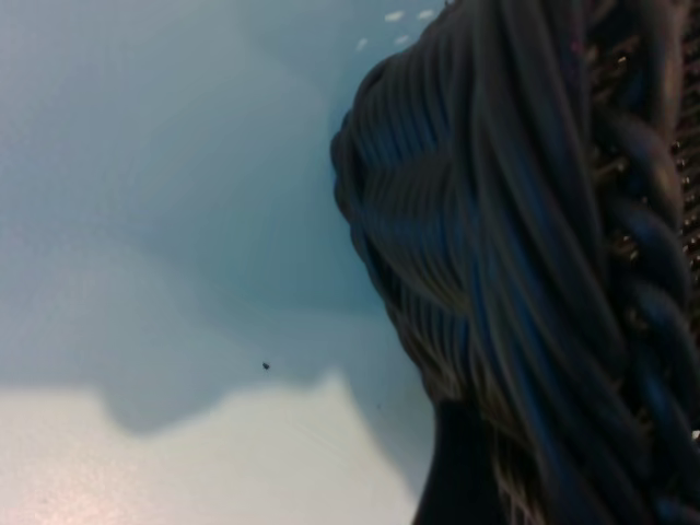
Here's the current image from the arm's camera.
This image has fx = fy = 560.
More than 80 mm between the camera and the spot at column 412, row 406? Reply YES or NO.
YES
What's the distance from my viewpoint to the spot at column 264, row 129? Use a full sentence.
From the viewpoint of this photo, the spot at column 264, row 129 is 14.7 cm away.
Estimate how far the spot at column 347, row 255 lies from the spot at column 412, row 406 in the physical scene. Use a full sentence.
The spot at column 347, row 255 lies at a distance from the spot at column 412, row 406 of about 5.1 cm.
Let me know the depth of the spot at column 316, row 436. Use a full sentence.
The estimated depth of the spot at column 316, row 436 from the camera is 15.8 cm.
